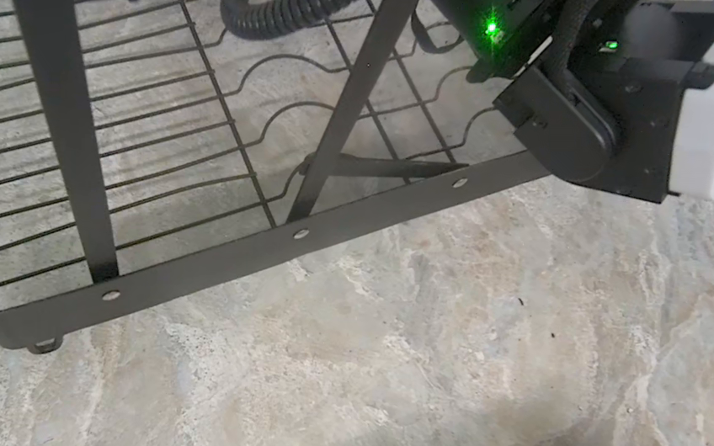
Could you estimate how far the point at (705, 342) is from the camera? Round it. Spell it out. forty-one centimetres
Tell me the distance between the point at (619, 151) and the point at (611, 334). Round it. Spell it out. sixteen centimetres
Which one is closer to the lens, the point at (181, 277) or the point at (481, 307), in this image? the point at (181, 277)
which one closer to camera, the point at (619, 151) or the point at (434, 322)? the point at (619, 151)
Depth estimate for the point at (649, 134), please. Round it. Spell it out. twenty-six centimetres
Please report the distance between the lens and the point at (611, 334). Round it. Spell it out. thirty-nine centimetres
